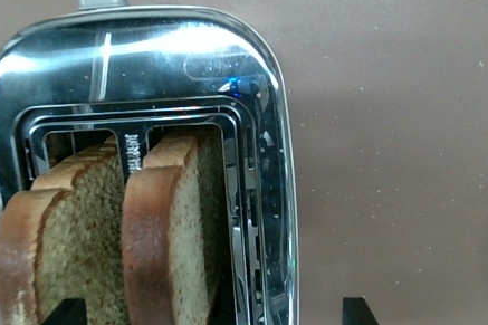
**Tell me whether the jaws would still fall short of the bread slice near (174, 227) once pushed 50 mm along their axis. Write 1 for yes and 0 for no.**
0

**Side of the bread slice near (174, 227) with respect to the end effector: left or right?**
Confirmed: left.

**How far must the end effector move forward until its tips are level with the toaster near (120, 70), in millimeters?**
46 mm in the pointing direction.

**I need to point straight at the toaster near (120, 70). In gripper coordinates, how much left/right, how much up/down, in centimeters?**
The gripper should go 4.8 cm left and 9.2 cm up.

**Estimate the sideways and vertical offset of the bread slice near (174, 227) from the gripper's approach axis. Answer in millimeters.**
Move 19 mm left and 25 mm up.

